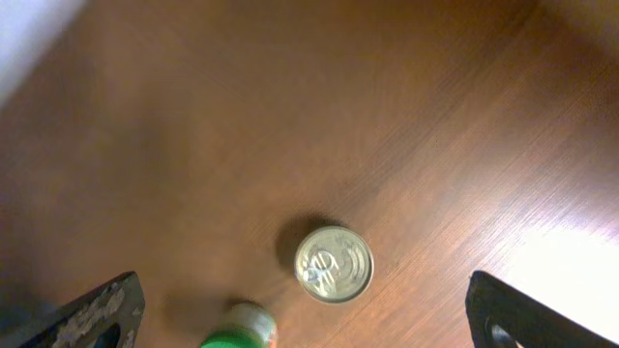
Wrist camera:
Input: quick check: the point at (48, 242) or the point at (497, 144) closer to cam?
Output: the point at (497, 144)
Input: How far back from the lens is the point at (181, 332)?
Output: ~14.3 inches
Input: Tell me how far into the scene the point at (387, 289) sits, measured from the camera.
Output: ~13.2 inches
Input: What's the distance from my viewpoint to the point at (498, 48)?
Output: ~12.7 inches
